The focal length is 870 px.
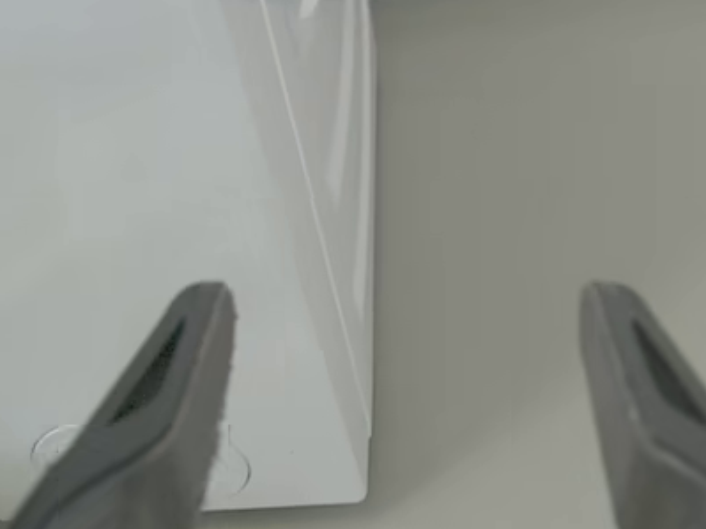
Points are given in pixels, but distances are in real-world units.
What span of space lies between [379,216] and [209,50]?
43.9cm

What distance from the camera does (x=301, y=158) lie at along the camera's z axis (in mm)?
373

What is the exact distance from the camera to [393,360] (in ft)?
2.000

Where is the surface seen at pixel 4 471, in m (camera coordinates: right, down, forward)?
(-0.189, 0.112, 0.481)

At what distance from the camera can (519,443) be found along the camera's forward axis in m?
0.548

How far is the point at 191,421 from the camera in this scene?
0.094 m

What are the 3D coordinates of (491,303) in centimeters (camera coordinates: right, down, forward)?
(10.0, 2.7, 62.7)

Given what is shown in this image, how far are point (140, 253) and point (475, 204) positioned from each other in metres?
0.401

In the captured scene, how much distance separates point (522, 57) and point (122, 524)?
78.8 cm

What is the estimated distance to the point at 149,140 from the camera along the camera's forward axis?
29.9 centimetres

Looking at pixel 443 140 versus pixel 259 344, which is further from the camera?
pixel 443 140

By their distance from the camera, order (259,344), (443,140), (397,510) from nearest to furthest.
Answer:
(259,344)
(397,510)
(443,140)

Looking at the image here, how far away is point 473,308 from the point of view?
62.5 cm

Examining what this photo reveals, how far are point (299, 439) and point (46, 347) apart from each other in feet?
0.445

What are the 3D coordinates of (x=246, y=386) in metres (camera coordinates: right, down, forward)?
(-0.050, 0.057, 0.414)

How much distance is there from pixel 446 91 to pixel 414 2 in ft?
0.532

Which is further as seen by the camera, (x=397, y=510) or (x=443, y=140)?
(x=443, y=140)

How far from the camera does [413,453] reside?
556mm

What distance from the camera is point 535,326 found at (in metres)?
0.607

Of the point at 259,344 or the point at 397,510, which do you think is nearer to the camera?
the point at 259,344

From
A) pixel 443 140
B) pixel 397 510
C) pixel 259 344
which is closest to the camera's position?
pixel 259 344

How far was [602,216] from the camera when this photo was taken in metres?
0.663
